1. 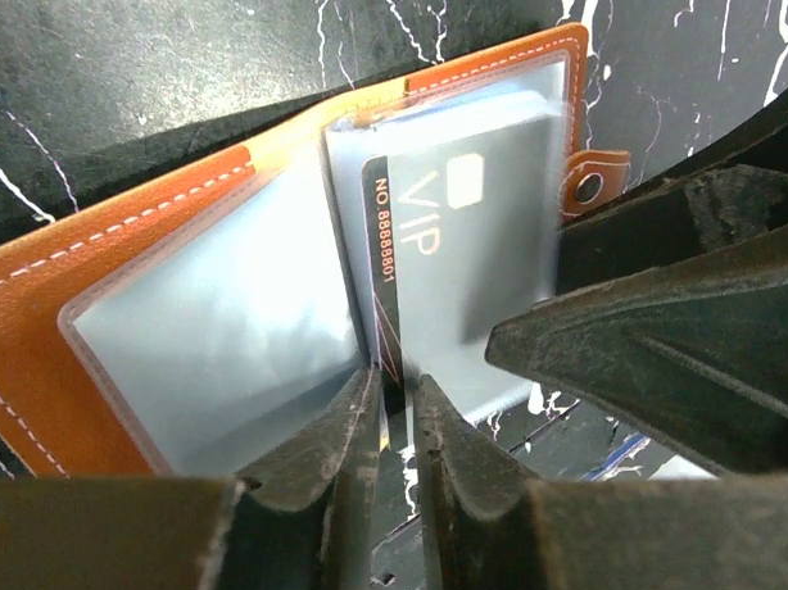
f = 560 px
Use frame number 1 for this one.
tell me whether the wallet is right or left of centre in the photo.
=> left
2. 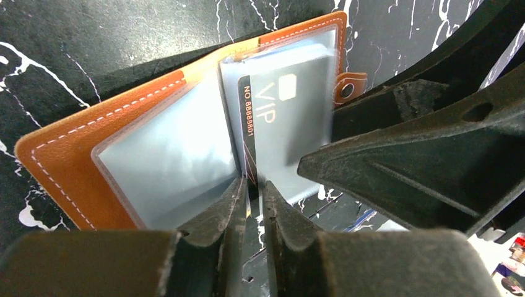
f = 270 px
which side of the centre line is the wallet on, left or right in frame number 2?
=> left
